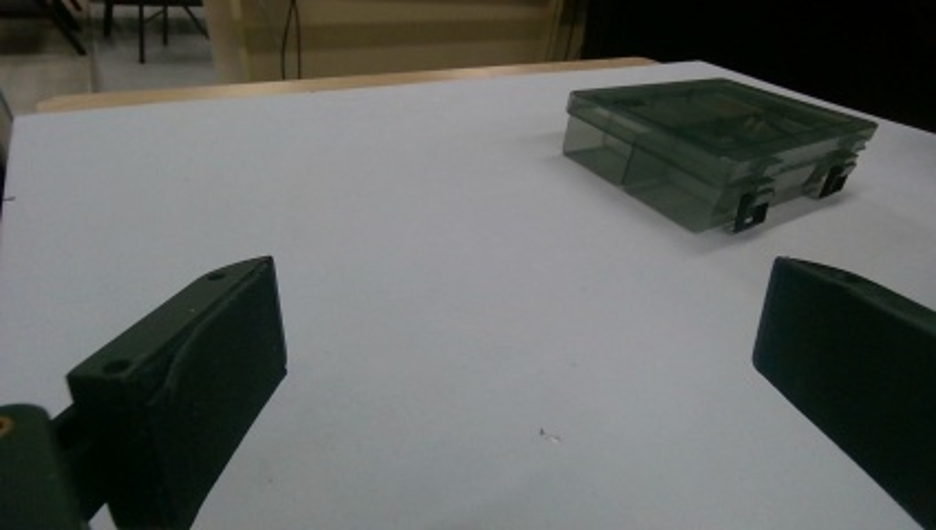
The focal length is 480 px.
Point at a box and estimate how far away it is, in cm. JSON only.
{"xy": [709, 146], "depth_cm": 27.8}
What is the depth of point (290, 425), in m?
0.157
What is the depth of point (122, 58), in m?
2.603
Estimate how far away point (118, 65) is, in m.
2.511
